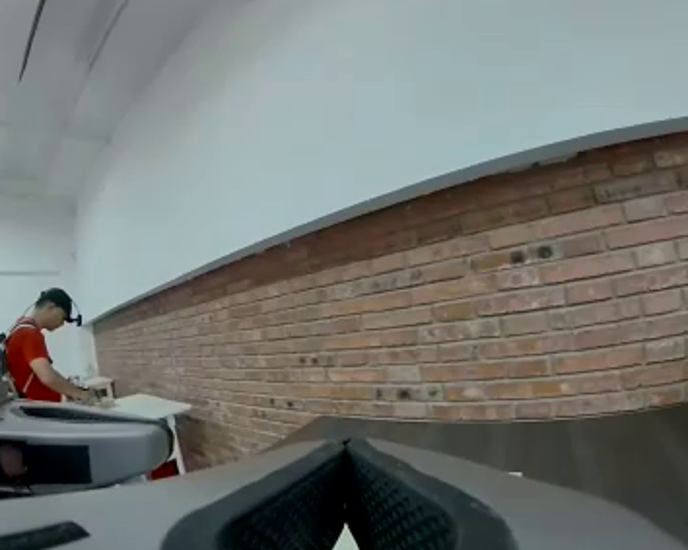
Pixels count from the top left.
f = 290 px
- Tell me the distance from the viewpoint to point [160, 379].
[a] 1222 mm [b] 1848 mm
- [b] 1848 mm
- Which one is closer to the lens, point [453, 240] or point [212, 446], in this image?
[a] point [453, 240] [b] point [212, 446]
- [a] point [453, 240]
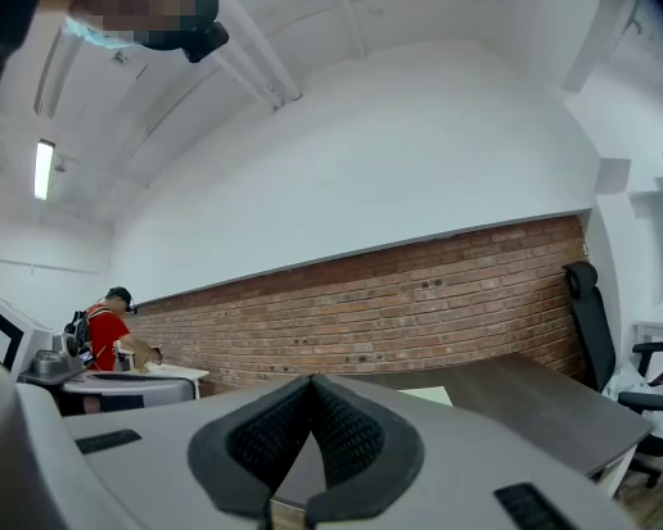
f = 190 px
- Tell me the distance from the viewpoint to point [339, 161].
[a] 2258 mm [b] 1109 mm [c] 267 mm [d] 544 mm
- [b] 1109 mm
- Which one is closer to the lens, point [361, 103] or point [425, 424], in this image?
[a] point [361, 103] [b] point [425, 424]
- [b] point [425, 424]
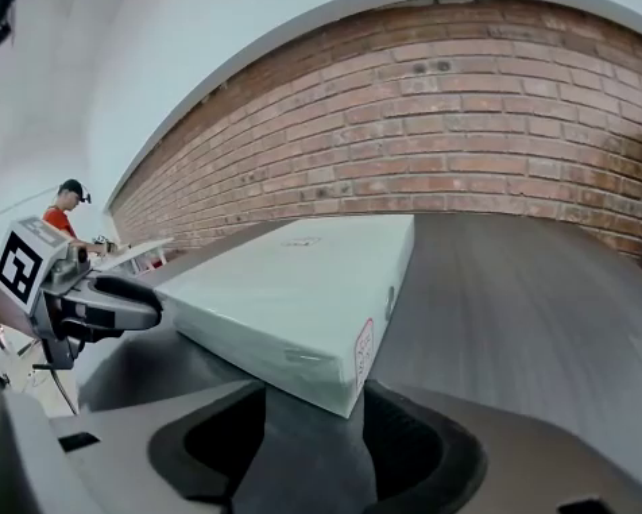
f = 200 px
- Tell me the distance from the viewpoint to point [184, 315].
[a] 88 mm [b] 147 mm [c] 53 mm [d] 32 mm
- [b] 147 mm
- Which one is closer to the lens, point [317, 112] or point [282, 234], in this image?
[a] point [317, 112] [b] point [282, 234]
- [b] point [282, 234]
